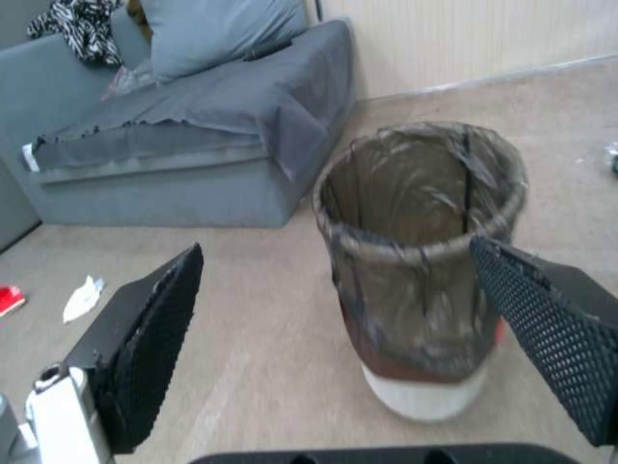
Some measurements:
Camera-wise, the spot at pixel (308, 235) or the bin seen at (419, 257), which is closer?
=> the bin seen at (419, 257)
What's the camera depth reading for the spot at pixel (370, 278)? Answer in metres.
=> 0.343m
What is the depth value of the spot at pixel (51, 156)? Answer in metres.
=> 1.124m
